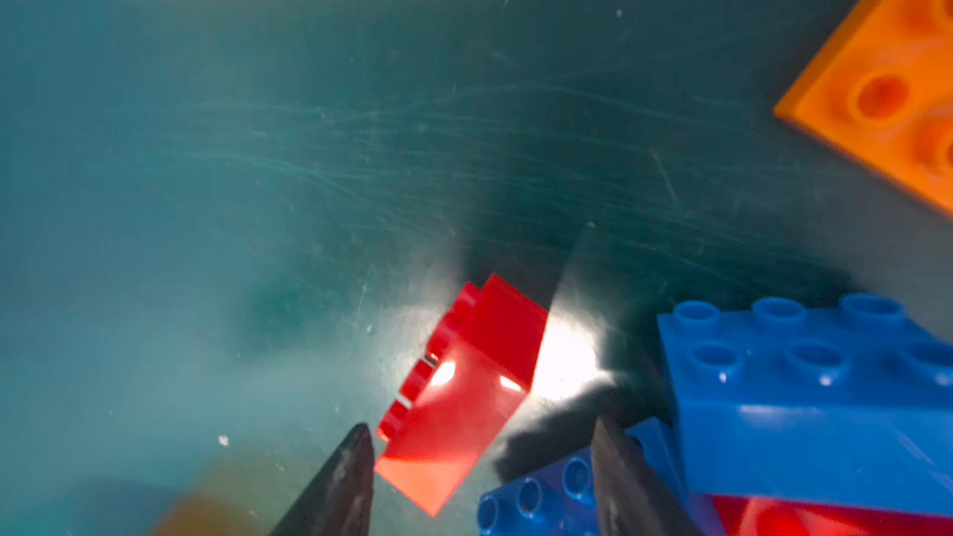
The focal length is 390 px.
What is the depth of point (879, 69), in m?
0.066
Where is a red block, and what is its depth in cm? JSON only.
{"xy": [462, 390], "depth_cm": 8.9}
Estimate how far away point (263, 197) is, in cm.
12.9
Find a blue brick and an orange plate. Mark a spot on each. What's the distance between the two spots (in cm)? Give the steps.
Blue brick: pixel (831, 405), depth ≈ 6.4 cm
Orange plate: pixel (907, 91), depth ≈ 6.5 cm
Offset in the image plane ≈ 5.1 cm
Depth offset = 6.5 - 6.4 = 0.1 cm
Straight-line distance = √(offset in the image plane² + depth offset²) = √(5.1² + 0.1²) = 5.1 cm
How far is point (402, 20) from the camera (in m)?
0.100
